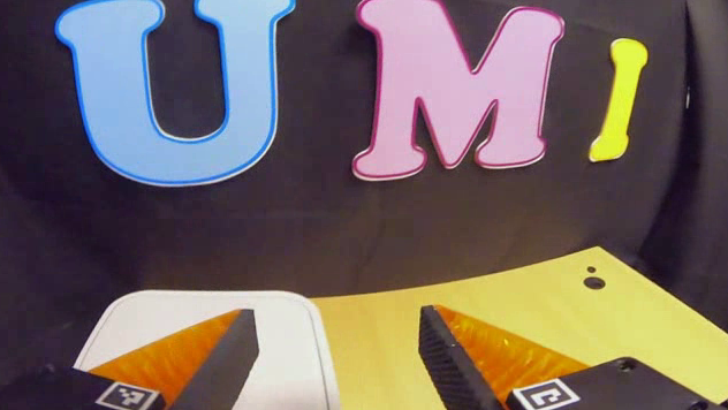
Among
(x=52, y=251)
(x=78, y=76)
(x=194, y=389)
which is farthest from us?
(x=52, y=251)

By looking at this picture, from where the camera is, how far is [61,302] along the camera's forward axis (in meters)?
0.58

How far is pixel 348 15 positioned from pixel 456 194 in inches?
14.75

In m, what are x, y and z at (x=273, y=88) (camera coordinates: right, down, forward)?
(-0.119, -0.173, 0.452)

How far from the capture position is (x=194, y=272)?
61.5 cm

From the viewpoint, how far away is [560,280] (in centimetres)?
76.9

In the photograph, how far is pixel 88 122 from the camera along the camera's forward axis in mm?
411

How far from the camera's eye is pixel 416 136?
1.762ft

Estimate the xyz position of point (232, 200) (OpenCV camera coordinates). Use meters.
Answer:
(-0.200, -0.003, 0.538)

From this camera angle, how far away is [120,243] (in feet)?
1.80

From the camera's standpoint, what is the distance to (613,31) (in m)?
0.51

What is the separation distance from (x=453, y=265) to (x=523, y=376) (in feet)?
2.22

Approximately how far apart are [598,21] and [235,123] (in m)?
0.66

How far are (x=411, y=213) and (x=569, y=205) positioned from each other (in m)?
0.38

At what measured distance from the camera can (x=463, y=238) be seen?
0.70 m

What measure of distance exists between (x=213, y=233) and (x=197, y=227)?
29 millimetres

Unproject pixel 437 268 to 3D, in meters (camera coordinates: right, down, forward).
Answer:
(0.150, 0.153, 0.745)

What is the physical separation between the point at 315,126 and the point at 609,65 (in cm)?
57.8

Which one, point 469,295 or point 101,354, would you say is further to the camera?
point 469,295

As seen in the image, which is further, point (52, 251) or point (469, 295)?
point (469, 295)

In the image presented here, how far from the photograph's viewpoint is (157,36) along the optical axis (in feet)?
1.24

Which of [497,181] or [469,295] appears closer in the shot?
[497,181]

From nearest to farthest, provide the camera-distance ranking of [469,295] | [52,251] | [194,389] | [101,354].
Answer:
[194,389]
[101,354]
[52,251]
[469,295]
